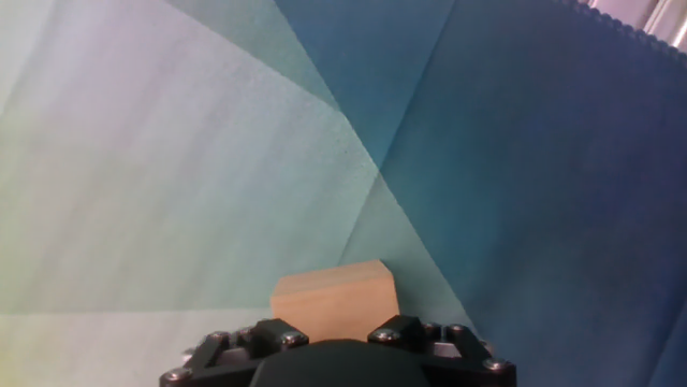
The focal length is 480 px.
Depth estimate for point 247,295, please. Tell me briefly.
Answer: It's 28.3 cm away.
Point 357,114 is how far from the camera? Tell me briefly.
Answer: I'd estimate 28.7 cm.
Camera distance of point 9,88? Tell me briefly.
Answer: Approximately 27.6 cm.
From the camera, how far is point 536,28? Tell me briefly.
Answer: Point 536,28 sits about 29.2 cm away.
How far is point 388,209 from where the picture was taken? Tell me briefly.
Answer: It's roughly 28.7 cm from the lens.
